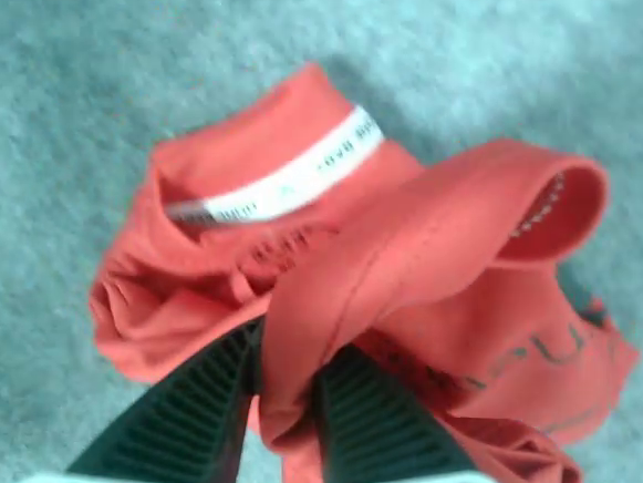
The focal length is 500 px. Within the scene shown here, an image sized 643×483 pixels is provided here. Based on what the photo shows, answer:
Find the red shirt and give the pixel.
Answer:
(211, 284)

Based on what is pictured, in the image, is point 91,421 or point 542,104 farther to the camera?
point 91,421

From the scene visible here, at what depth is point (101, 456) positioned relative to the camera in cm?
7.9

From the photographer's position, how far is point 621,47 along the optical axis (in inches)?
5.77

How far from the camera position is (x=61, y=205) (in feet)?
0.550

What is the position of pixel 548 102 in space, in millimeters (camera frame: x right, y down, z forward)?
(69, -42, 153)

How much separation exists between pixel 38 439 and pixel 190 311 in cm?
12.3

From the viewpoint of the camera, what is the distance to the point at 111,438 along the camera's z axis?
0.274 feet

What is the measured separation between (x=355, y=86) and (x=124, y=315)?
0.097 m

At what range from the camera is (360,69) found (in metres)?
0.149

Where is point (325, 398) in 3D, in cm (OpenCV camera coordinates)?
(0.1, 3.2, 10.3)

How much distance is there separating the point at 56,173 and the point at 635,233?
19.4 centimetres

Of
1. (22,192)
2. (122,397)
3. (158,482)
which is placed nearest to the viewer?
(158,482)

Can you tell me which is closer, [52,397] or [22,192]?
[22,192]

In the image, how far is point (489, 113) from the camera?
0.507 ft

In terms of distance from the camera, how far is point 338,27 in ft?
0.475

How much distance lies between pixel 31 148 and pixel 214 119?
0.060 meters

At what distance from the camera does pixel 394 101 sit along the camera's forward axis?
0.153m
